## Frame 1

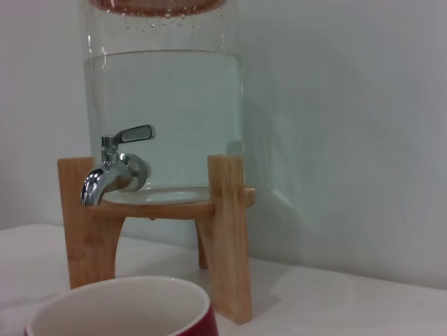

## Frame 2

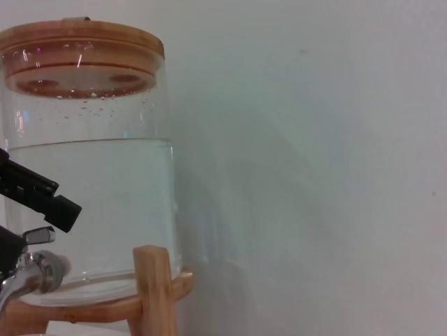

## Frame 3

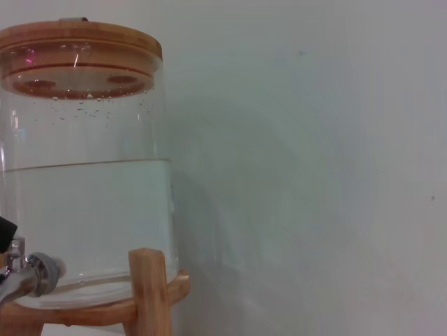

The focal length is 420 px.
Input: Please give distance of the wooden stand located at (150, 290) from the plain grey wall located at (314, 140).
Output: It comes to 215 mm.
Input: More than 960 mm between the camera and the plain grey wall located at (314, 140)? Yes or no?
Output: no
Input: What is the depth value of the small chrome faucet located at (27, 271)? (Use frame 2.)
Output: It's about 316 mm away.
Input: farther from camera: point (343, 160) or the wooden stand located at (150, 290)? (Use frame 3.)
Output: Point (343, 160) lies farther out.
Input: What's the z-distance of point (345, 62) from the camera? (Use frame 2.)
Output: 411 mm.
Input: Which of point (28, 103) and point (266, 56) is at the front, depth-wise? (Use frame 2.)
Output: Point (28, 103), it seems.
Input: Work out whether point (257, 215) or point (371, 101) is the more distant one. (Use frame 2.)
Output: I'd go with point (257, 215).
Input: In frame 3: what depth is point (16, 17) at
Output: 652 mm.
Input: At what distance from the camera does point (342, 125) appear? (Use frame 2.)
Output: Point (342, 125) sits about 415 mm away.
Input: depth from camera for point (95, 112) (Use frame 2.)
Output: Somewhere near 350 mm.
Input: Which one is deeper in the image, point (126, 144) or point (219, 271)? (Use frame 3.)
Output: That's point (219, 271).
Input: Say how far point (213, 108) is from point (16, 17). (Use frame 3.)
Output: Approximately 387 mm.
